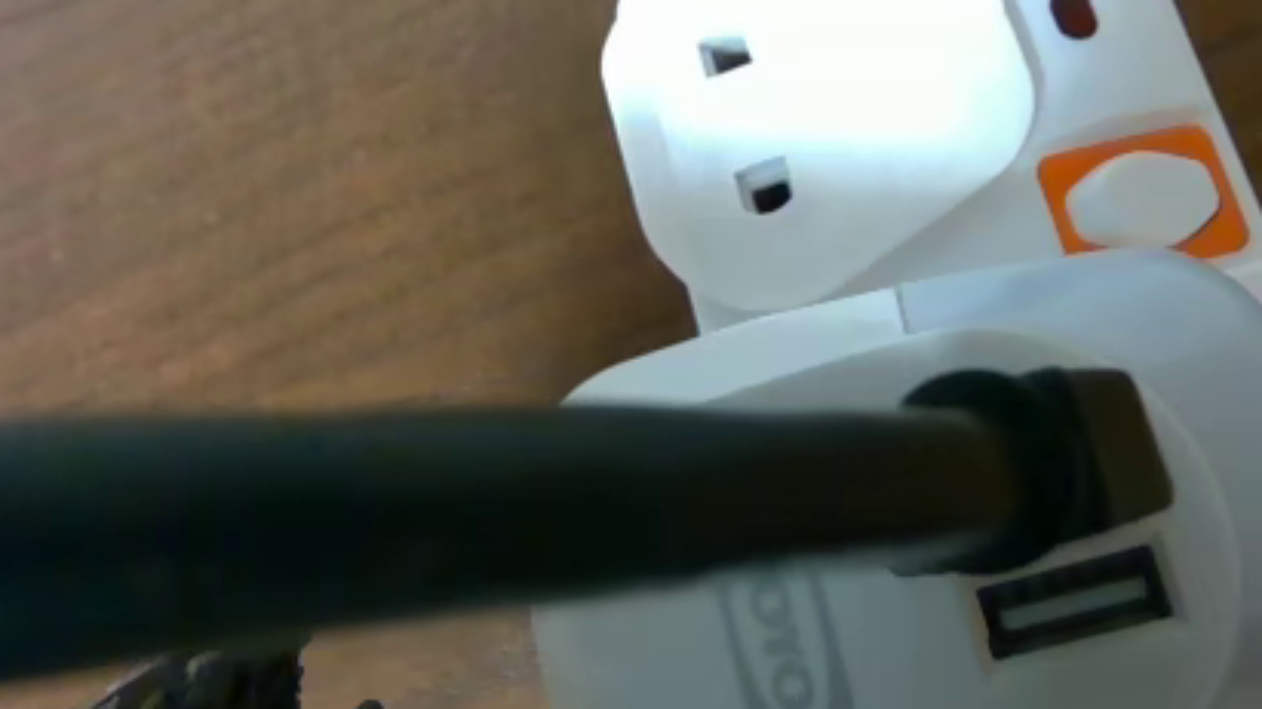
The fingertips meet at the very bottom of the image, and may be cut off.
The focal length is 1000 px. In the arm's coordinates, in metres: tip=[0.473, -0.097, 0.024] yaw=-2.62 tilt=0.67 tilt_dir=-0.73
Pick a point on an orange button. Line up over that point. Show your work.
Orange button: at (1091, 154)
Spot straight below the gripper: (734, 680)
Error right in the picture ≈ 0.037 m
Error up in the picture ≈ 0.055 m
Picture right, in the arm's axes = (cos(yaw), sin(yaw)) = (cos(-2.62), sin(-2.62)) = (-0.867, -0.498)
Picture up, in the arm's axes = (-sin(yaw), cos(yaw)) = (0.498, -0.867)
Move = error right × picture right + error up × picture up = 0.037 × (-0.867, -0.498) + 0.055 × (0.498, -0.867) = (-0.005, -0.066) m
Target = tip + move = (0.473, -0.097) + (-0.005, -0.066) = (0.468, -0.163) m
Length of the move = √((-0.005)² + (-0.066)²) = 0.066 m
Lined up already (within 0.02 m)? 0.066 ≥ 0.02, so no
